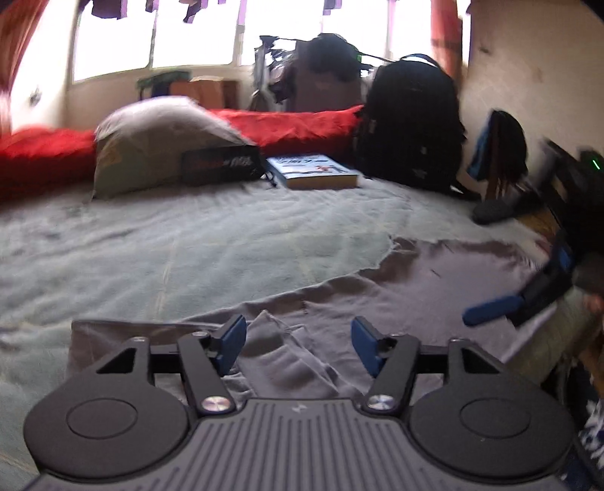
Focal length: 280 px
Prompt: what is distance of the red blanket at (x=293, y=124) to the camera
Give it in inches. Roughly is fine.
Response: Close to 38 in.

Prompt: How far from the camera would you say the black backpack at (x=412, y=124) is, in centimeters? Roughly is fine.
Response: Maybe 74 cm.

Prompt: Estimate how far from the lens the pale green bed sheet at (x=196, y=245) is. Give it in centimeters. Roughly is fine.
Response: Close to 36 cm.

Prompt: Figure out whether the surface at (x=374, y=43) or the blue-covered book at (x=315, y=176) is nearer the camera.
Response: The blue-covered book at (x=315, y=176) is closest.

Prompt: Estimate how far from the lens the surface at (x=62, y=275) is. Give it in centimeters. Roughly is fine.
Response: 26 cm from the camera.

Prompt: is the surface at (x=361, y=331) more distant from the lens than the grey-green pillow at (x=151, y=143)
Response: no

